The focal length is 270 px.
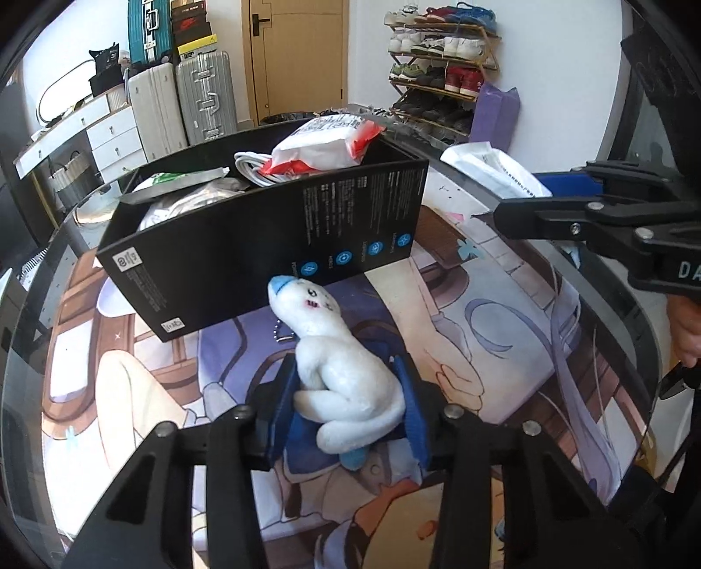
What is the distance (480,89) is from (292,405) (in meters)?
1.510

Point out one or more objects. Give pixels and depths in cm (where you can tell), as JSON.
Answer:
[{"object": "small white plush toy", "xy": [316, 315], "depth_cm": 12.0}, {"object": "black box", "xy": [262, 244], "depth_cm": 12.4}, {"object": "white cable", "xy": [252, 166]}]

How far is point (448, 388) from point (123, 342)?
0.204 metres

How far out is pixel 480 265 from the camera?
186 millimetres

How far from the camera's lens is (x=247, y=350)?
0.138m

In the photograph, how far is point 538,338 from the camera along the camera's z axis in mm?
144

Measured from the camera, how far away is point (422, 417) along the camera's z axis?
0.255ft

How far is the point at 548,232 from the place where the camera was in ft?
0.284

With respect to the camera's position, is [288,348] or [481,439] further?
[288,348]

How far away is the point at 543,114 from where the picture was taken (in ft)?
2.889

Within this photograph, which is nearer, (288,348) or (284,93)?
(288,348)

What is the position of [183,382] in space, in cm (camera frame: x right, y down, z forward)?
(-9.0, 5.0, 12.1)

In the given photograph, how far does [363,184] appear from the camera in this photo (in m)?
0.125

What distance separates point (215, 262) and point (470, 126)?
1.545 metres

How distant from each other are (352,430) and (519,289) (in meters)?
0.161

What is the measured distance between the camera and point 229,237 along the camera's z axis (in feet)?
0.369

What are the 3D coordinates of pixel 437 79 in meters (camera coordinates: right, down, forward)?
(0.505, -1.203, 1.117)

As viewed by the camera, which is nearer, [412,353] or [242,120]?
[412,353]
